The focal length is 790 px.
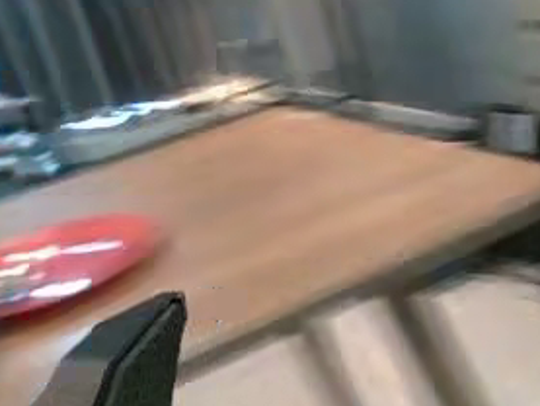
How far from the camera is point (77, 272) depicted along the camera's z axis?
72.8 cm

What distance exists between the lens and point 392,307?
73.2 centimetres

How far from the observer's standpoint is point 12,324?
0.678 metres

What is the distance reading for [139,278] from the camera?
2.287 feet

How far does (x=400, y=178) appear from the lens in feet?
2.525

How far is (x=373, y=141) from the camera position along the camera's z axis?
90.9 centimetres

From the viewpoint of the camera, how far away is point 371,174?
2.637ft

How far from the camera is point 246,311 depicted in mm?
564

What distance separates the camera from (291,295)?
1.870 feet
